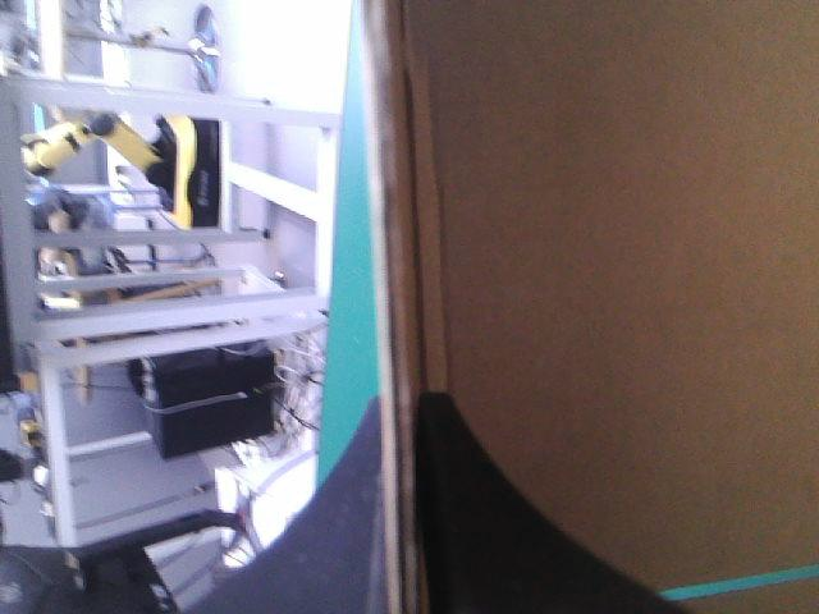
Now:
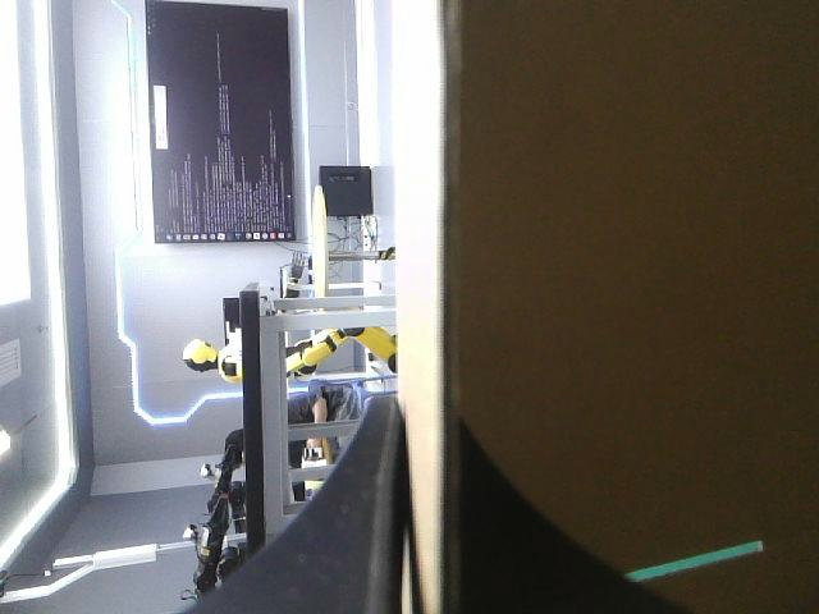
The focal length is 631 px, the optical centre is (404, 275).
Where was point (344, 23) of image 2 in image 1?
out of view
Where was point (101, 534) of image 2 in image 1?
out of view
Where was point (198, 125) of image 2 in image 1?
out of view
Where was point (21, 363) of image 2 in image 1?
out of view
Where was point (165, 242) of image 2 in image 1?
out of view
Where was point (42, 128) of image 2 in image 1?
out of view
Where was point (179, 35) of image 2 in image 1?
out of view
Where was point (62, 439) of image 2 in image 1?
out of view
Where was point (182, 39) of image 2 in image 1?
out of view
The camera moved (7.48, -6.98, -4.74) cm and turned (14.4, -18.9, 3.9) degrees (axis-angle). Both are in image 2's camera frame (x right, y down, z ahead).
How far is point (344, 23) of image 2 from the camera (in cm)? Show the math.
Match in image 1: out of view, so can't triangulate
Depth ≈ 442.7 cm
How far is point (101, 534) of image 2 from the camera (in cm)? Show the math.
Match in image 1: out of view, so can't triangulate
Depth ≈ 402.7 cm
